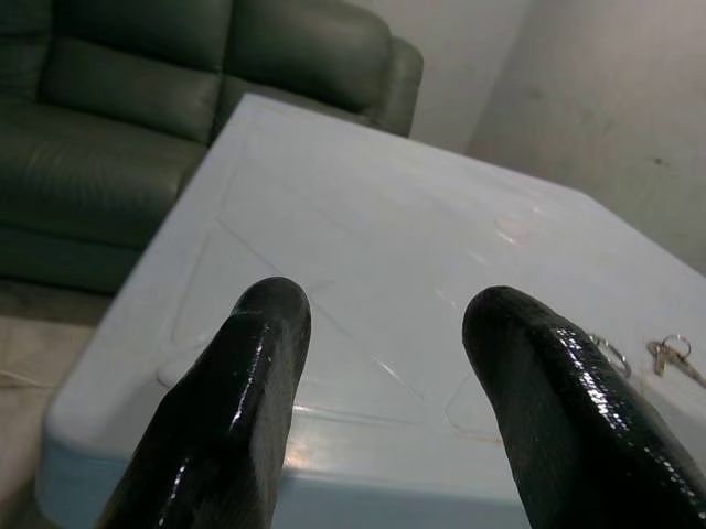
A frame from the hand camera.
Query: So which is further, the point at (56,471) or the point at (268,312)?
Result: The point at (56,471)
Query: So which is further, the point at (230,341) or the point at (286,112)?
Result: The point at (286,112)
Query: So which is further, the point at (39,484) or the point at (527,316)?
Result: The point at (39,484)
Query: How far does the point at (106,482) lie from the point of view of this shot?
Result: 15.9 centimetres
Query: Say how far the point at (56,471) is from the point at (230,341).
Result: 13.2 centimetres
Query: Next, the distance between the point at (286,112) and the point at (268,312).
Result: 72.4 centimetres
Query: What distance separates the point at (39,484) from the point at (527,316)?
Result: 18.2 centimetres
